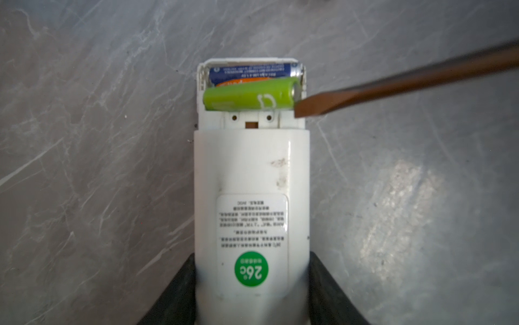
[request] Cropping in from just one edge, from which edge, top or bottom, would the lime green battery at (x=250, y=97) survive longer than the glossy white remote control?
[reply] bottom
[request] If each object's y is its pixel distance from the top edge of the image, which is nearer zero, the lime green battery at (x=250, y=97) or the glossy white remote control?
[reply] the lime green battery
